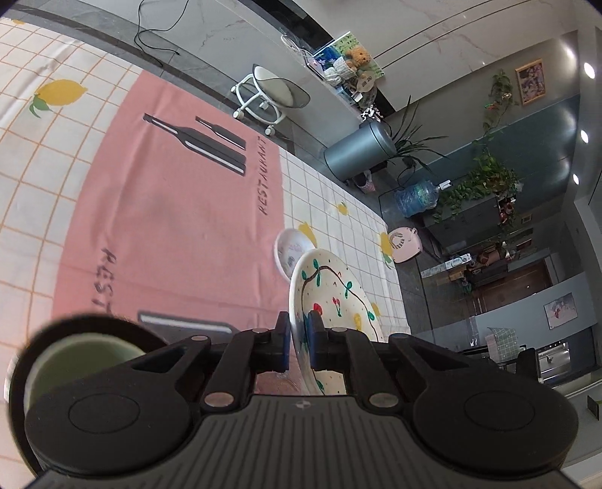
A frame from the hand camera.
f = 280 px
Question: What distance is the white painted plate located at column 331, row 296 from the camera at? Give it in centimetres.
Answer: about 18.5 cm

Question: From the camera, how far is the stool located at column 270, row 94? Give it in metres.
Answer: about 1.073 m

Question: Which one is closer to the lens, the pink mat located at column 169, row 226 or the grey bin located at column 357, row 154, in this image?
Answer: the pink mat

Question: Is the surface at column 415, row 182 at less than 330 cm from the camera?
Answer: yep

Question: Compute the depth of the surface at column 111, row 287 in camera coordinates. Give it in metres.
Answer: about 0.205 m

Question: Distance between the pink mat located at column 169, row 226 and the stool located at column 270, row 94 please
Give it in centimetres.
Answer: about 103.0 cm

